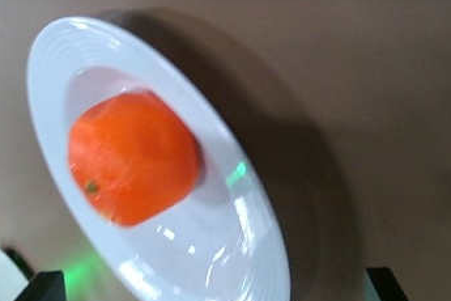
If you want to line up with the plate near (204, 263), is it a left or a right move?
left
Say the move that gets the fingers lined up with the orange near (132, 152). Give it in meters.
0.048 m to the left / 0.018 m up
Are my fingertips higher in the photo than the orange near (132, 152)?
no
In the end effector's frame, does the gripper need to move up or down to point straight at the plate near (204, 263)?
down
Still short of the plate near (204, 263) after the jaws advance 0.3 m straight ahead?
no
